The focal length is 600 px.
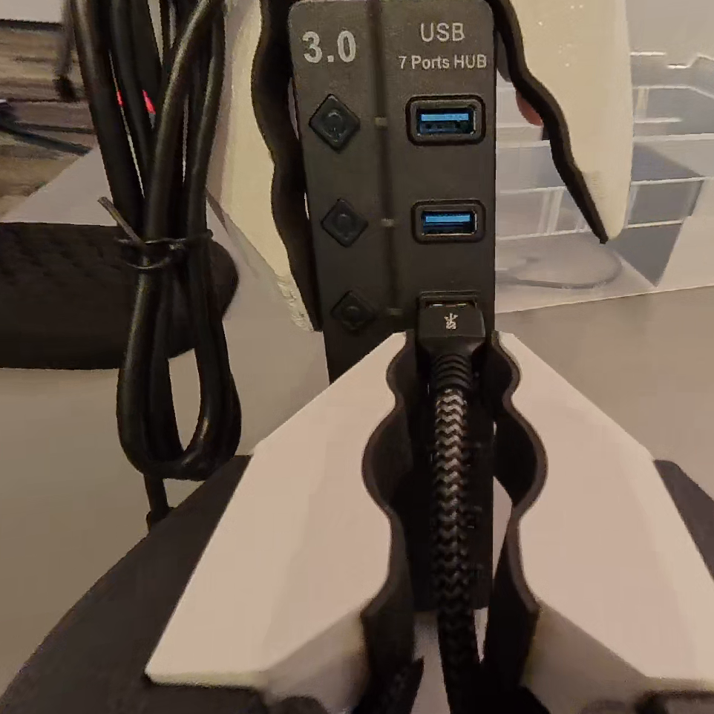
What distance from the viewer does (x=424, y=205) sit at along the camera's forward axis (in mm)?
143

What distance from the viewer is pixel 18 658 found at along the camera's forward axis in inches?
7.82

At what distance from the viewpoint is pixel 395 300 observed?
0.501 ft

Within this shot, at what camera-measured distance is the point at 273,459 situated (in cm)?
9.5

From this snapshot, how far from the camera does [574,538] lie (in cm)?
7.4

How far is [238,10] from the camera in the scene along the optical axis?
0.452 ft

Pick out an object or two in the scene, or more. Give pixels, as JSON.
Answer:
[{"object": "braided cable", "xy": [452, 456]}]
